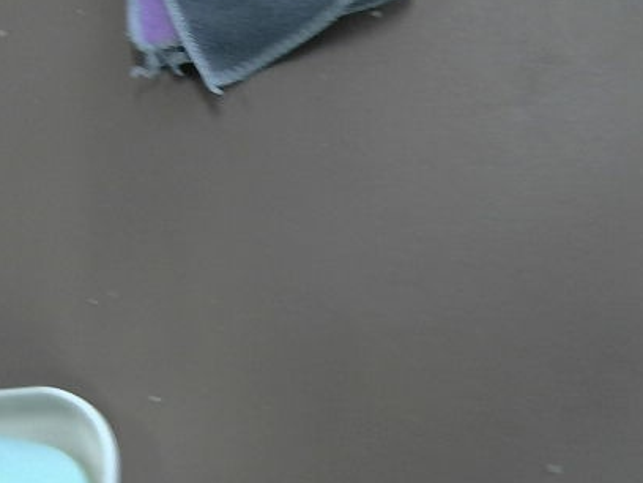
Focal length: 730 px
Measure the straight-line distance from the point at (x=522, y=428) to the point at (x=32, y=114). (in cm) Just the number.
26.3

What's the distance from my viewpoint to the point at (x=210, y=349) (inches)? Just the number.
12.1

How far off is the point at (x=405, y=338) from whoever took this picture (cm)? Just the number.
29.4

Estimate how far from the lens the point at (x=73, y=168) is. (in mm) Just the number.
339

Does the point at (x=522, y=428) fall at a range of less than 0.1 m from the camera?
Nope.

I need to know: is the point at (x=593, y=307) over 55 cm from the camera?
Nope.

